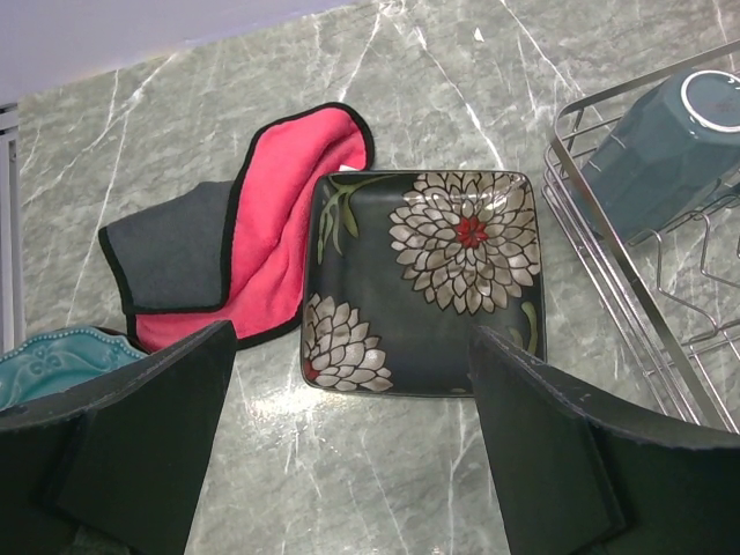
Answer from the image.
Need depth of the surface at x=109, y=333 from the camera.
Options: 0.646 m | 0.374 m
0.374 m
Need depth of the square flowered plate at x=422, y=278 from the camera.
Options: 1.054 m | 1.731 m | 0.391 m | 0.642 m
0.391 m
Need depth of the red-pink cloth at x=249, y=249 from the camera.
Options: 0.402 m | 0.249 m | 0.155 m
0.402 m
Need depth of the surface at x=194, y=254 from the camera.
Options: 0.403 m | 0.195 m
0.403 m
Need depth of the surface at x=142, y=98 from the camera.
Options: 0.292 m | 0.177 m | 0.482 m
0.482 m
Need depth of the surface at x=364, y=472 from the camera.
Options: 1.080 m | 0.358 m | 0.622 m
0.358 m
